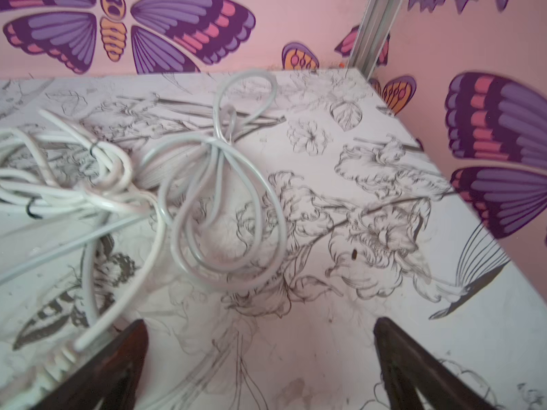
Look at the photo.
- If you measured from the camera, how much farther would the spot at pixel (416, 191) be than the spot at pixel (150, 228)? Use a full sentence.
- The spot at pixel (416, 191) sits deeper in the scene than the spot at pixel (150, 228), by 6.5 cm.
- distance from camera to the spot at pixel (6, 174)? Tell me briefly.
- The depth of the spot at pixel (6, 174) is 19.0 cm.
- Depth of the spot at pixel (397, 356) from the viewer? Use a full sentence.
- The spot at pixel (397, 356) has a depth from the camera of 8.4 cm.
- Which object, the spot at pixel (365, 312) or the spot at pixel (225, 202), has more distance to the camera? Use a full sentence.
- Between the spot at pixel (225, 202) and the spot at pixel (365, 312), the one that lies farther from the camera is the spot at pixel (225, 202).
- Tell me the distance from the viewpoint to the spot at pixel (284, 259). Use a full sentence.
- The z-distance from the camera to the spot at pixel (284, 259) is 20.1 cm.
